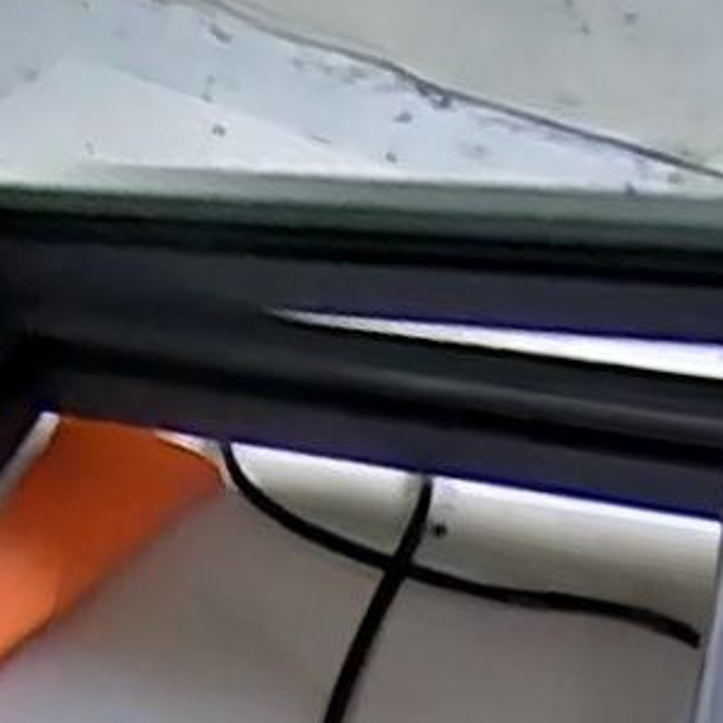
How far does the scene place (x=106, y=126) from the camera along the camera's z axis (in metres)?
1.329

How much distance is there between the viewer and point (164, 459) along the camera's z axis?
0.972 meters

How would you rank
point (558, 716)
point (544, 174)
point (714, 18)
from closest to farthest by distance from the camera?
1. point (558, 716)
2. point (544, 174)
3. point (714, 18)

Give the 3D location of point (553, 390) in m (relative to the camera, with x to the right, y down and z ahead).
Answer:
(0.105, 0.016, 0.891)

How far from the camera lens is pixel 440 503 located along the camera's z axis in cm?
93.6

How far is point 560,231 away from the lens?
2.707 feet

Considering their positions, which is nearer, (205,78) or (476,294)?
(476,294)

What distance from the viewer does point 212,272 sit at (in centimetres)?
90.4

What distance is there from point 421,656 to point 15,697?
211 mm

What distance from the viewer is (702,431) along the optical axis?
2.865 feet

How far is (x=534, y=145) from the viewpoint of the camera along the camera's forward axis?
1237 millimetres

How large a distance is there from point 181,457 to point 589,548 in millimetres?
245

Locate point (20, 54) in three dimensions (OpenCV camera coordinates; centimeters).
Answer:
(-29.5, -26.6, 140.0)

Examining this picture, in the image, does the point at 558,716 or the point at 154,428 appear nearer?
the point at 558,716

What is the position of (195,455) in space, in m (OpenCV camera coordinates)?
(-0.098, 0.055, 0.968)

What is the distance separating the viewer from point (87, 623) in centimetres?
87.8

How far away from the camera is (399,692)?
32.91 inches

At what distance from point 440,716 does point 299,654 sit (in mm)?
94

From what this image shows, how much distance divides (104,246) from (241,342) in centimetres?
9.4

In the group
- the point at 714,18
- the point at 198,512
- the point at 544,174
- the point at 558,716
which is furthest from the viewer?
the point at 714,18

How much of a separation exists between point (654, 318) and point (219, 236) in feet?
0.787

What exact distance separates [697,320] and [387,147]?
0.497 m

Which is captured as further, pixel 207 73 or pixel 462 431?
pixel 207 73
